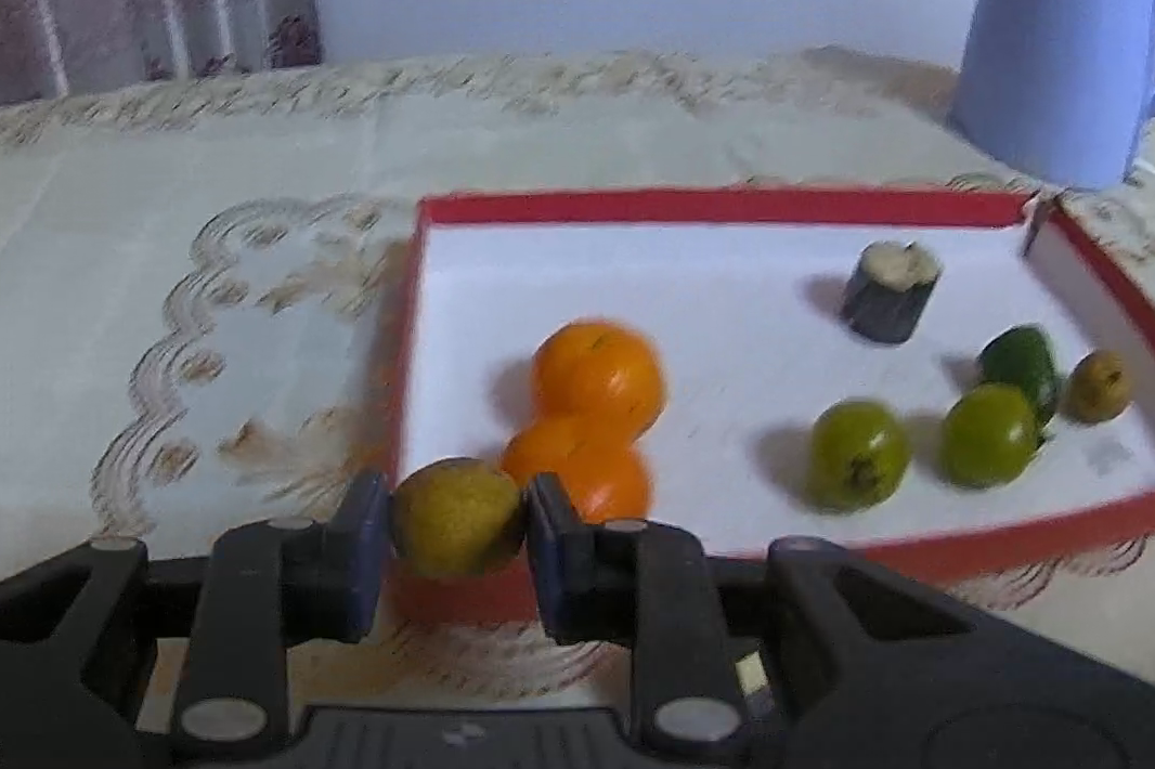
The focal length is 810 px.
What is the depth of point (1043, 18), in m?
0.40
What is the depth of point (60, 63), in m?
0.84
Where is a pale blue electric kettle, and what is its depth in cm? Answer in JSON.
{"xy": [1059, 92], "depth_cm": 41.2}
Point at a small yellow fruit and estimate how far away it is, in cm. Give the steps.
Pixel: (457, 512)
Edges: (450, 458), (464, 575)
Span in the image = sqrt((464 - 450)^2 + (575 - 458)^2) = 118 px
Real span ≈ 2.0 cm
Distance = focal length * real span / span in the image = 810 * 2.0 / 118 = 13.7 cm
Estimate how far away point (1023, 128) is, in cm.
43.6
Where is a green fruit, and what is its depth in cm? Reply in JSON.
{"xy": [986, 429], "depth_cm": 21.9}
